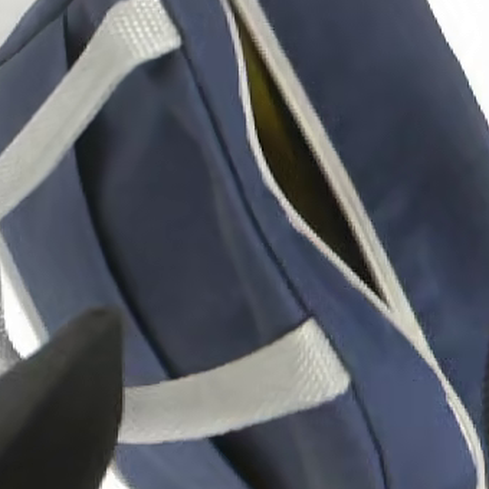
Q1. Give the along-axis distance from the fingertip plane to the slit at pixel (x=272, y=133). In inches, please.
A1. 3.3in

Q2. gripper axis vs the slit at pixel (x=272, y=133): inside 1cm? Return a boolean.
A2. False

